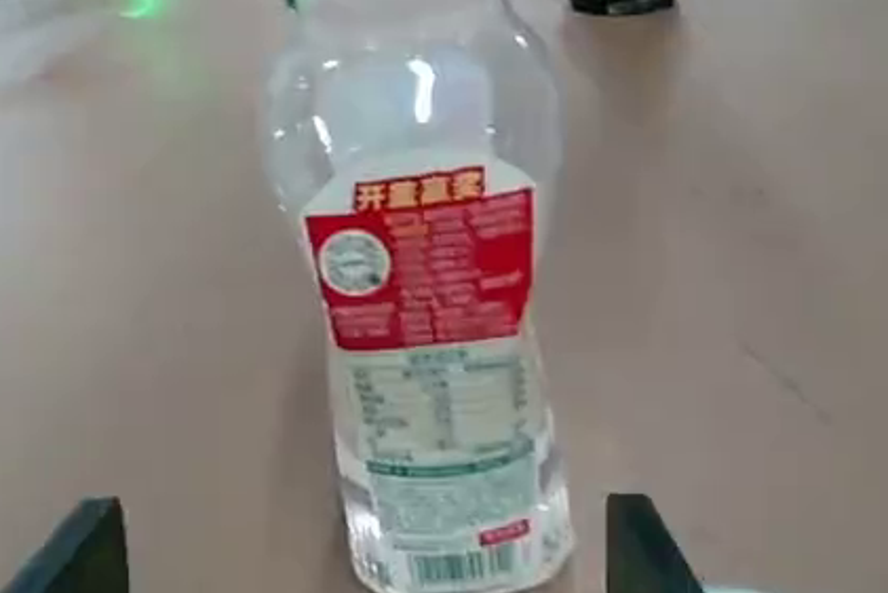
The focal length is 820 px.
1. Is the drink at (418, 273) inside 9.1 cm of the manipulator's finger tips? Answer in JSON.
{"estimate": true}
